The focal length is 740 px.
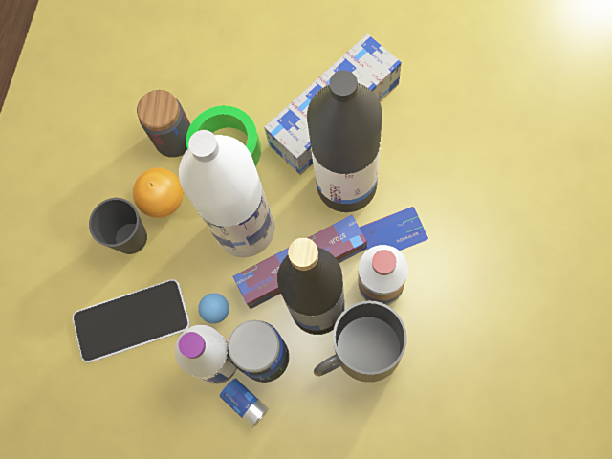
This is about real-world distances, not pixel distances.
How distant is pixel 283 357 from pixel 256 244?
0.168m

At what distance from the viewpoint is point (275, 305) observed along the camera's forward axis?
1.041m

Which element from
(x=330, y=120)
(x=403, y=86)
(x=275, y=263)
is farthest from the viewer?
(x=403, y=86)

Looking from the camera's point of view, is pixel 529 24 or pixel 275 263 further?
pixel 529 24

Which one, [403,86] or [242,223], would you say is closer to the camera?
[242,223]

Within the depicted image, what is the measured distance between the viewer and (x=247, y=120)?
3.521 ft

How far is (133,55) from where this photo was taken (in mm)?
1172

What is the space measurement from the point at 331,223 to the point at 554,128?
35.3cm

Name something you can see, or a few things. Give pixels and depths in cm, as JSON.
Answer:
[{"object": "bottle", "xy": [382, 274], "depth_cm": 92.2}]

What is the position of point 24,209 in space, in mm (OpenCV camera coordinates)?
(-426, -30, 1108)

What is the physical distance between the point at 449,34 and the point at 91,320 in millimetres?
685

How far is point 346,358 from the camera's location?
39.76 inches

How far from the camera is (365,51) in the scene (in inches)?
42.13

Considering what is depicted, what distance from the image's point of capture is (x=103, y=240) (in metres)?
1.027

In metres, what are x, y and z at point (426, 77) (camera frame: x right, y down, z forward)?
(0.183, -0.229, 1.127)

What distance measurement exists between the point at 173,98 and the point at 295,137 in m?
0.178

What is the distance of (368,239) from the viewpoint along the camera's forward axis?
1.059 metres

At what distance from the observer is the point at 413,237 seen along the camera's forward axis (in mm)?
1056
